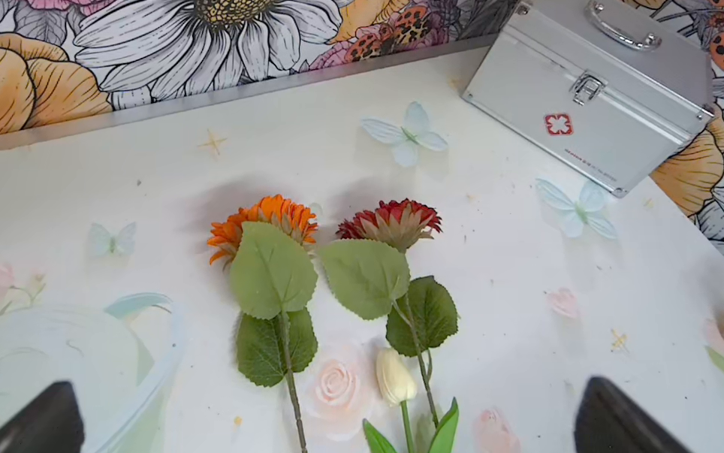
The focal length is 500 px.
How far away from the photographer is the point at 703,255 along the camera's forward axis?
0.72 meters

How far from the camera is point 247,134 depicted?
57.9cm

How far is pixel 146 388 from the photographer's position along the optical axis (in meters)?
0.42

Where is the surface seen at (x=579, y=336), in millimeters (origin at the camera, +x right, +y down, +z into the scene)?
(231, 103, 587)

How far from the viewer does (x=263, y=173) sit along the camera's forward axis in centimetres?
55.9

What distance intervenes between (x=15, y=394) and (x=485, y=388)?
15.64 inches

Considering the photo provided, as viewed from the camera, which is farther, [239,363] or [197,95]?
[197,95]

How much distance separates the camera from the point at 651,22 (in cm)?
67.1

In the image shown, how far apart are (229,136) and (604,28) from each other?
479 millimetres

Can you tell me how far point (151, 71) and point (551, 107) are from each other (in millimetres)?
510

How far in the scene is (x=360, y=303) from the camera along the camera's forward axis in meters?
0.51

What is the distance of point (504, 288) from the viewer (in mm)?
587

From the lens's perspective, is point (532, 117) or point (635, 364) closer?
point (635, 364)

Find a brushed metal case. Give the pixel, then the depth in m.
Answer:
(589,95), 0.642 m

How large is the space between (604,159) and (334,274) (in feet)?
1.37

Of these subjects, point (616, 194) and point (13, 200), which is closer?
point (13, 200)

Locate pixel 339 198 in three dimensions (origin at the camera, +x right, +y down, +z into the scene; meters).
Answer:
(-0.027, -0.033, 0.576)

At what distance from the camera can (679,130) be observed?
622mm
